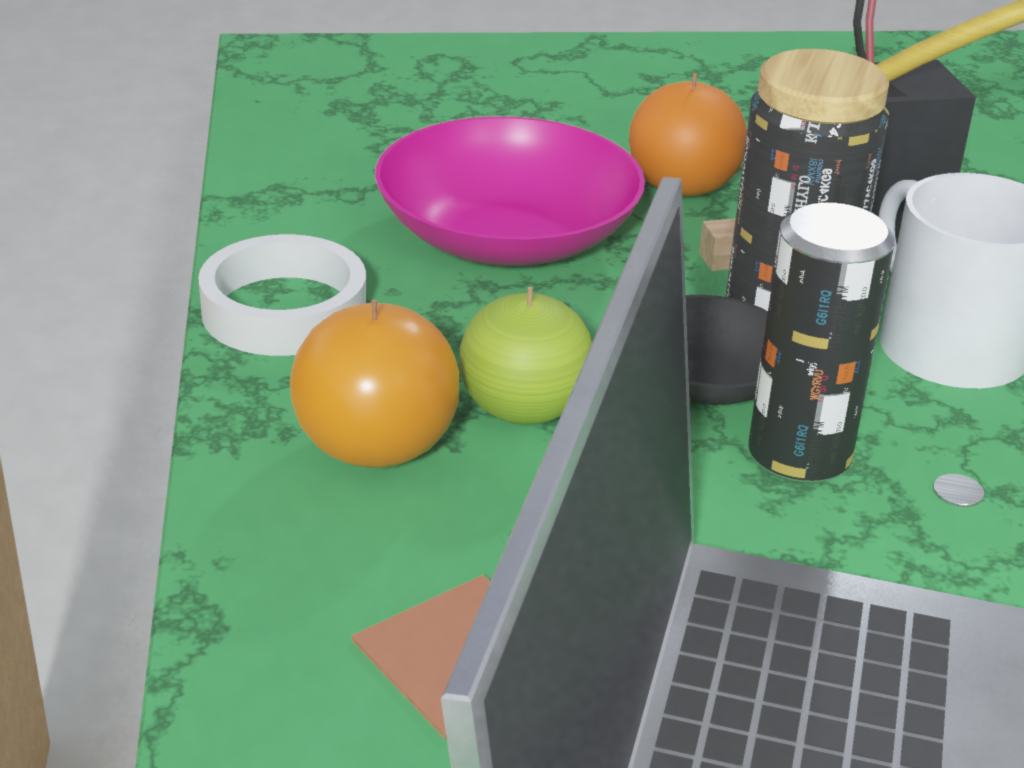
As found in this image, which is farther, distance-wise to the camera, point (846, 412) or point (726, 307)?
point (726, 307)

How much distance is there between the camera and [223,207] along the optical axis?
102.5 cm

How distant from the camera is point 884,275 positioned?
74.9 centimetres

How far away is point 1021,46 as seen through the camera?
4.267 feet

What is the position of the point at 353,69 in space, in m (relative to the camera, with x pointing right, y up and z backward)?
(-0.119, 0.236, -1.212)

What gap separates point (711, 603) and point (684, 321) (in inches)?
5.03

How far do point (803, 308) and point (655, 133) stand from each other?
0.300 meters

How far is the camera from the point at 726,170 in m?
1.032

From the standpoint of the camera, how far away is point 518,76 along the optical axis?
3.980ft

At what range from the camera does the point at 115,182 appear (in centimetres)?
272.4

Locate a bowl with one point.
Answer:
[509,188]

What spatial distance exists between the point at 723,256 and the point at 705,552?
0.284 meters

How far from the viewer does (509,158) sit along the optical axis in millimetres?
1054

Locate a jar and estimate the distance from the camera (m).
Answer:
[804, 153], 0.845 m

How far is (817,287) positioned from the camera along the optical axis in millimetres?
743

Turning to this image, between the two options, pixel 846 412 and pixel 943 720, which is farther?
pixel 846 412

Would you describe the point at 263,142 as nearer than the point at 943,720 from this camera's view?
No

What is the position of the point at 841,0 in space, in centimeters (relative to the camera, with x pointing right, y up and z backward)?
(72.6, 84.5, -356.2)

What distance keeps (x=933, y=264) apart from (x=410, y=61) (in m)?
0.511
